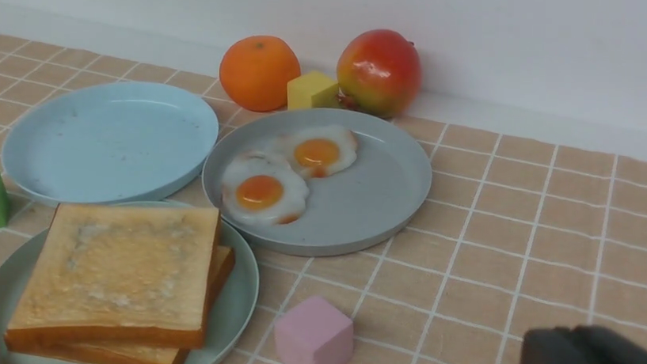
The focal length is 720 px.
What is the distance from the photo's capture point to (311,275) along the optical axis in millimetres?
514

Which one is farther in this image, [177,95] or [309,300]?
[177,95]

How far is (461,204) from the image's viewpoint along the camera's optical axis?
57.8cm

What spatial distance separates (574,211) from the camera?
0.570 meters

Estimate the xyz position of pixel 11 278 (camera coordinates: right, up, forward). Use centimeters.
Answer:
(-22.1, -6.9, 49.6)

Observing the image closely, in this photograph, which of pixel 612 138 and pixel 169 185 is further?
pixel 612 138

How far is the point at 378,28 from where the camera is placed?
0.700 meters

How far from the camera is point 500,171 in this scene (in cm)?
61.3

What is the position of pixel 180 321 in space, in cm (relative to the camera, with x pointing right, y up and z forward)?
(-8.6, -8.4, 42.5)

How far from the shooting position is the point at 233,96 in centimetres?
68.0

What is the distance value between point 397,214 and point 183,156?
200 millimetres

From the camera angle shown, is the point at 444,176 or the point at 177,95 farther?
the point at 177,95

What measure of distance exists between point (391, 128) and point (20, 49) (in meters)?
0.441

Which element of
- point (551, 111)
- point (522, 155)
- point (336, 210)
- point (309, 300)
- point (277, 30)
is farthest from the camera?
point (277, 30)

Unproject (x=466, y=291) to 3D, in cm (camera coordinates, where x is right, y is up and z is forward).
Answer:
(9.8, -7.6, 50.2)

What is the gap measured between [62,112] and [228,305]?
30.0 cm

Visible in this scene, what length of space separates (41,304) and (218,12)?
0.422m

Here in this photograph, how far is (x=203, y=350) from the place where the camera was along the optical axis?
0.455 metres

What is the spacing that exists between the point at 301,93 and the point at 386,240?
0.592 ft

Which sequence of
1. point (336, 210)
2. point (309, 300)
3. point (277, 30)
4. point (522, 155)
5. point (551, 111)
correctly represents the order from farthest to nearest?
point (277, 30) > point (551, 111) > point (522, 155) > point (336, 210) > point (309, 300)

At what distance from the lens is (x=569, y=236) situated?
548 millimetres

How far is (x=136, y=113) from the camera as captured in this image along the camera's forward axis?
26.98 inches

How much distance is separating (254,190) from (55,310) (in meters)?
0.195
